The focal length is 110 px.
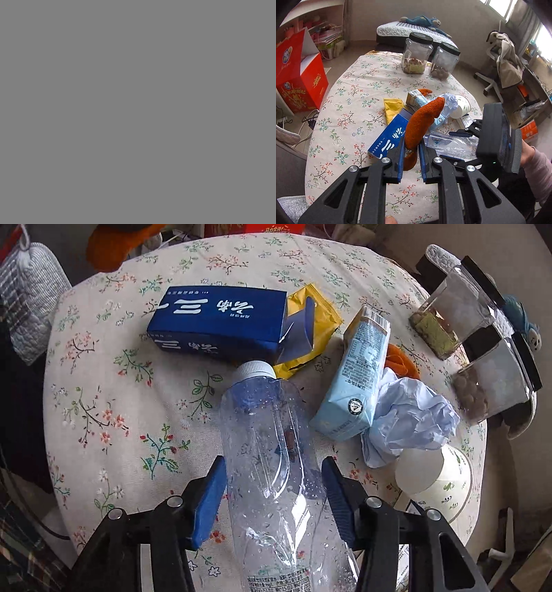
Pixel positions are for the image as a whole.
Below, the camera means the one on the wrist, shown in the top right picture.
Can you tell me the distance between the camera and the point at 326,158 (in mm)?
175

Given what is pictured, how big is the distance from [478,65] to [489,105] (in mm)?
1616

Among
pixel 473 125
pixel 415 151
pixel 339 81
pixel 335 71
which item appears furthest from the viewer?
pixel 335 71

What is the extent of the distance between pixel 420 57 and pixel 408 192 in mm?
429

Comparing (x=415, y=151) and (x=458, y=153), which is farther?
(x=458, y=153)

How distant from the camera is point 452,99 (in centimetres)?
27.6

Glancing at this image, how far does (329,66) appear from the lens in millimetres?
722

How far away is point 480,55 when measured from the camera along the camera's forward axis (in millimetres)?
1107

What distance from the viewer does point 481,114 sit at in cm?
39.8

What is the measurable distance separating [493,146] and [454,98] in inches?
8.18

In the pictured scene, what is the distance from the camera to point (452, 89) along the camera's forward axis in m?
0.434

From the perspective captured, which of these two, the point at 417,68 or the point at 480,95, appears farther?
the point at 480,95

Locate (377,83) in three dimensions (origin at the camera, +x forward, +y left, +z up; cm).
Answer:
(34.8, 12.1, 10.6)

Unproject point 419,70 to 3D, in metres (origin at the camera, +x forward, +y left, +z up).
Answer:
(0.419, -0.029, 0.182)

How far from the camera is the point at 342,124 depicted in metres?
0.238

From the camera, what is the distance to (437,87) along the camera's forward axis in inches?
16.19

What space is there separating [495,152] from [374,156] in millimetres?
228

